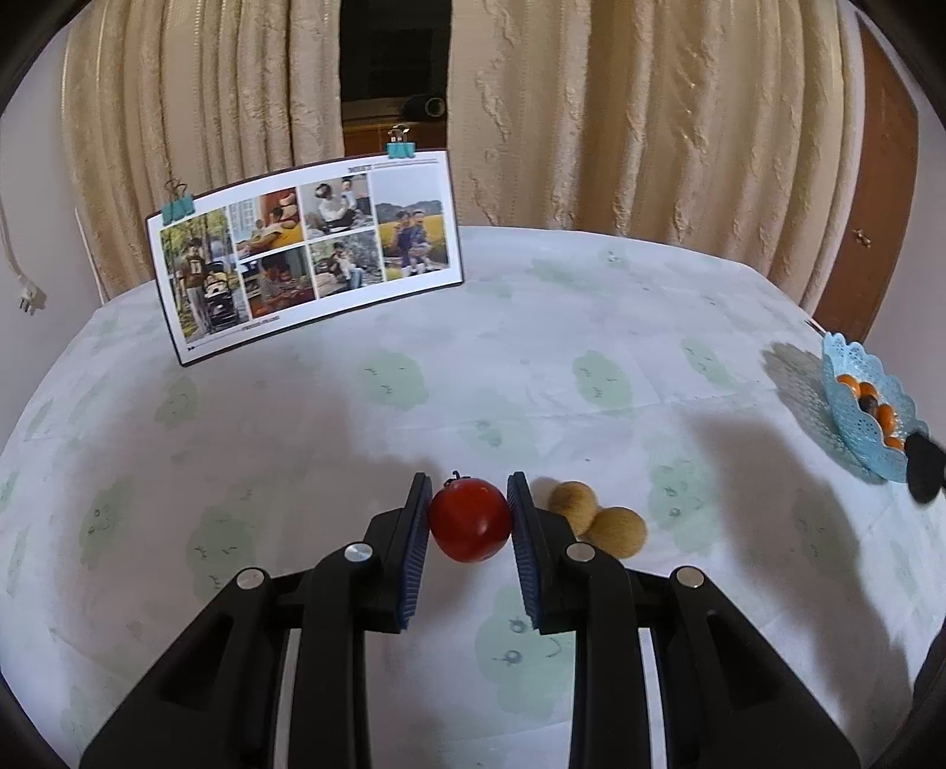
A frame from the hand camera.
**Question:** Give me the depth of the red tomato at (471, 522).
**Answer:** 0.105 m.

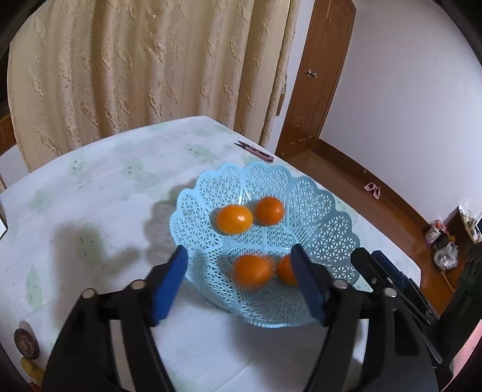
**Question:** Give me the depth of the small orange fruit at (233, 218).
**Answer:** 0.214 m.

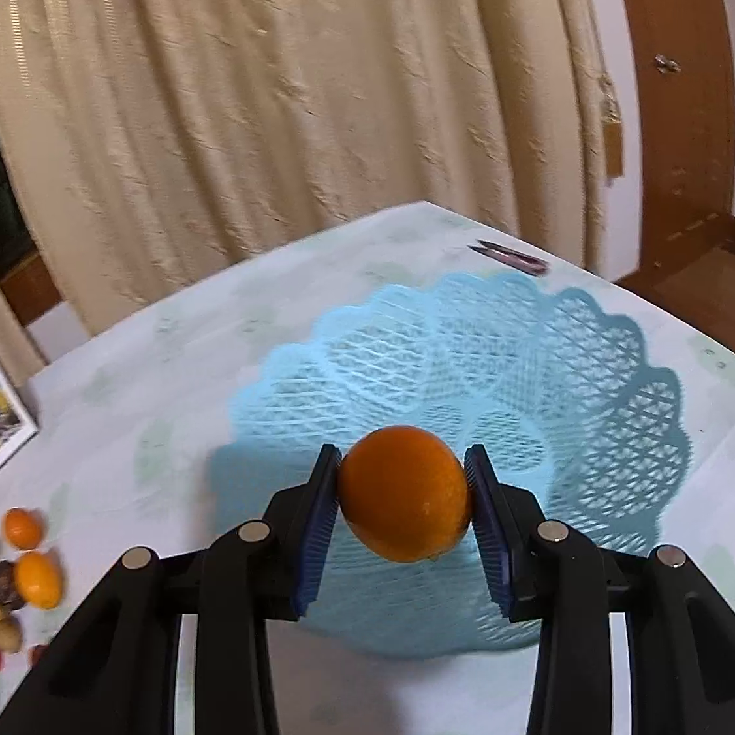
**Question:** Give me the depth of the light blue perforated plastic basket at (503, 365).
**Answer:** 0.238 m.

